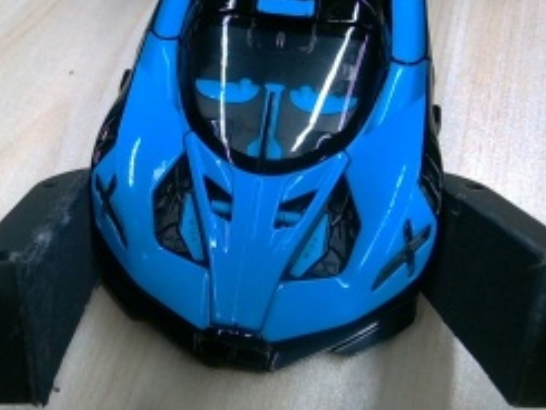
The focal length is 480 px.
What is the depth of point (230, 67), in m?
0.087
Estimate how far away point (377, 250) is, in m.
0.076
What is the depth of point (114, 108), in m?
0.093
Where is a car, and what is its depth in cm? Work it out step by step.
Pixel: (266, 163)
Opposite edges: (99, 135), (435, 135)
Size in the image = 435 - 99 = 336 px
Real size ≈ 6.0 cm
Depth = focal length · real size / size in the image = 480 · 6.0 / 336 = 8.6 cm
